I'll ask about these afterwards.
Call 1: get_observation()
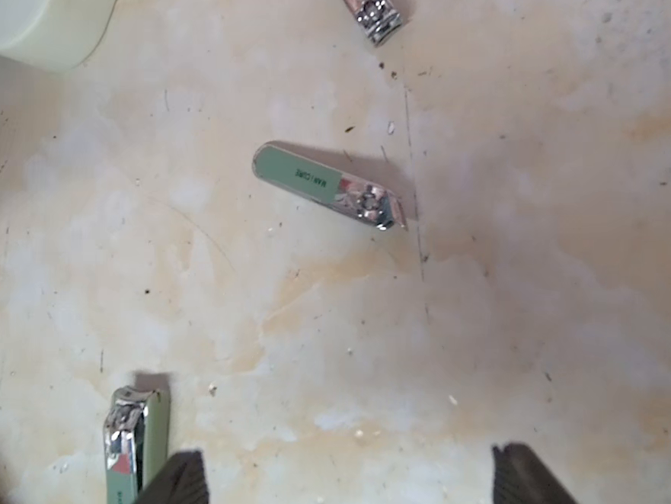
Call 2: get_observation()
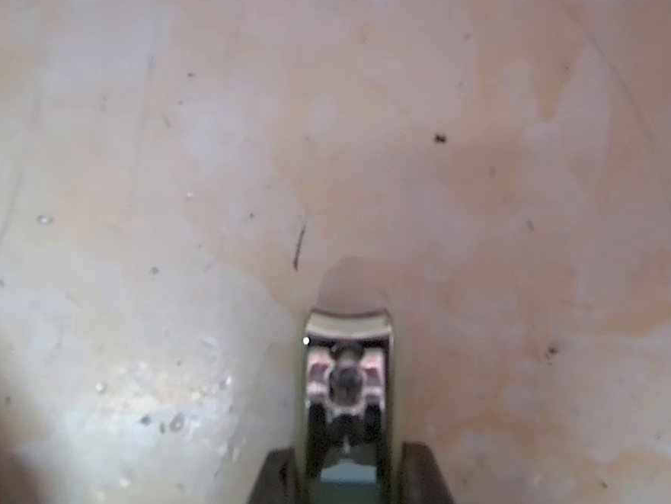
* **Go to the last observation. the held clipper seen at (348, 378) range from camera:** 9 cm
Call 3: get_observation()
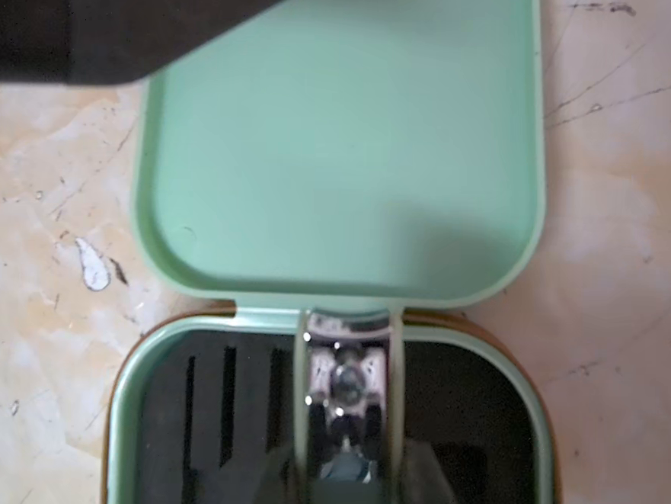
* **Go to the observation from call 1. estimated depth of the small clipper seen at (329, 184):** 17 cm
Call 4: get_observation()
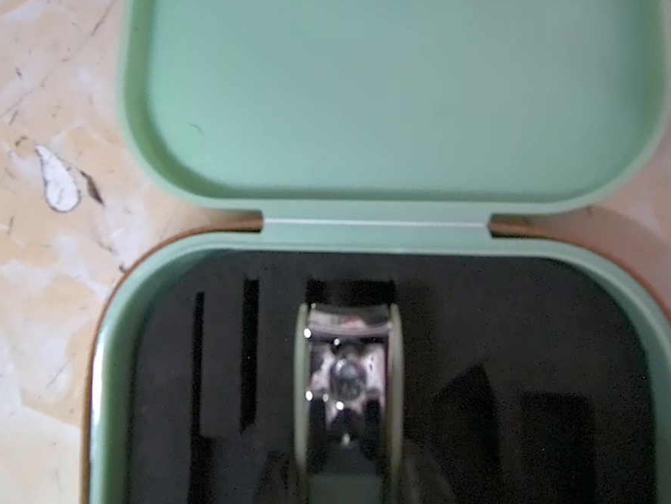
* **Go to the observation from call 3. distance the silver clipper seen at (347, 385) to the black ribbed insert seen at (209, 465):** 7 cm
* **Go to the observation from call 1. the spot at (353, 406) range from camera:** 17 cm
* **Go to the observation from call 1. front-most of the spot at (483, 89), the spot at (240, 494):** the spot at (483, 89)
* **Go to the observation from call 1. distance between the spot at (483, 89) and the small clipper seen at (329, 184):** 6 cm
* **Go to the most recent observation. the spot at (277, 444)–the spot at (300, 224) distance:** 4 cm
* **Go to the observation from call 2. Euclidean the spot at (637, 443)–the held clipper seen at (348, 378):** 6 cm
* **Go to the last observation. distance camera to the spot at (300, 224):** 10 cm
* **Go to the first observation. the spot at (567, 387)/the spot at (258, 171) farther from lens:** the spot at (258, 171)
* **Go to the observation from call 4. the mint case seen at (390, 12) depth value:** 11 cm
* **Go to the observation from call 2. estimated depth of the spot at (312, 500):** 9 cm
